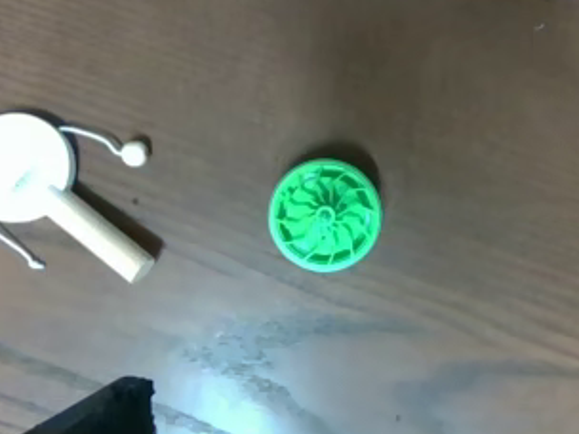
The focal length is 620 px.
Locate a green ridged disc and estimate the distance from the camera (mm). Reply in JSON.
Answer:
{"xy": [324, 216], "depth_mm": 286}

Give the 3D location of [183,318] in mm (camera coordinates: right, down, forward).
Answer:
(-50, 49, 318)

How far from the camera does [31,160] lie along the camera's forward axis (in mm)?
312

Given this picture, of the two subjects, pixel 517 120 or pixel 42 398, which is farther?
pixel 42 398

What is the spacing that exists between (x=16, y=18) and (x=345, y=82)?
0.161 m

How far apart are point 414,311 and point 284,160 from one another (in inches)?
3.93

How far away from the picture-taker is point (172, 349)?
319 mm

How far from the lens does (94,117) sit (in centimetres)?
31.8

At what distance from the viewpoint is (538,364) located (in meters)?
0.306

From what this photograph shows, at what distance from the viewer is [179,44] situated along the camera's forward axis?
0.314 m

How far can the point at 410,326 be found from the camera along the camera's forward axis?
31.0 centimetres

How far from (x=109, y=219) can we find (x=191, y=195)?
0.040 meters

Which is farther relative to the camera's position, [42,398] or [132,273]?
[42,398]

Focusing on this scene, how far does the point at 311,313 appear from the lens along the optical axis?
1.028 feet

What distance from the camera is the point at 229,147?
314 mm

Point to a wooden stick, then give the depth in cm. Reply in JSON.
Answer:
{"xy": [27, 176], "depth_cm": 31.2}

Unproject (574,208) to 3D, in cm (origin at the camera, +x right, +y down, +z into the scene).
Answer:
(14.8, -0.4, 30.2)

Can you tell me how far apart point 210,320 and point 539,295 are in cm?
16.7
